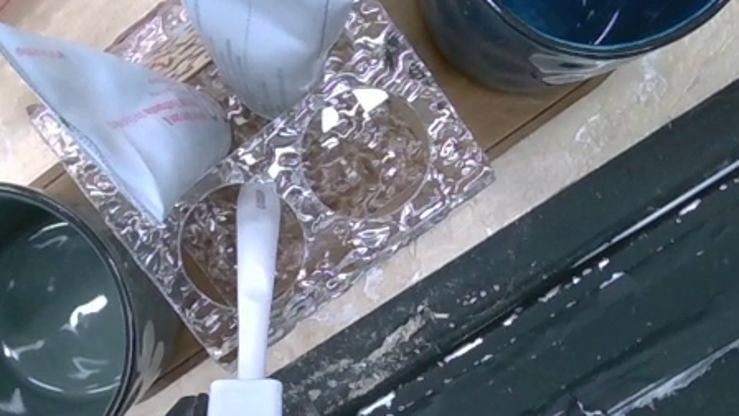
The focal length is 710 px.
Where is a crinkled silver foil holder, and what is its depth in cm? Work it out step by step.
Position in the image: (386, 164)
Edge pixels: (123, 240), (400, 33)
Apparent size = √((400 - 123)² + (240 - 33)²) = 346 px
Physical size ≈ 9.9 cm
Depth = focal length × physical size / apparent size = 710 × 9.9 / 346 = 20.3 cm
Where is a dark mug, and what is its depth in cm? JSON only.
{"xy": [7, 321], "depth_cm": 29.0}
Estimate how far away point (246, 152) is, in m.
0.206
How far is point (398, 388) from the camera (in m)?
0.322
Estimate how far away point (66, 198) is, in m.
0.290
